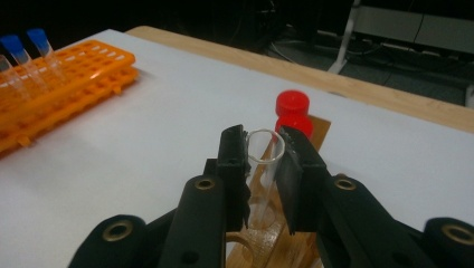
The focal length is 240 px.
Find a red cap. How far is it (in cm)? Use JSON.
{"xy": [292, 99], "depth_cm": 15.3}
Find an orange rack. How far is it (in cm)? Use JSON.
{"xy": [100, 72], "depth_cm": 35.2}
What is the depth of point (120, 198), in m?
0.25
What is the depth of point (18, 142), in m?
0.30
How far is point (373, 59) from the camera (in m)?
1.72
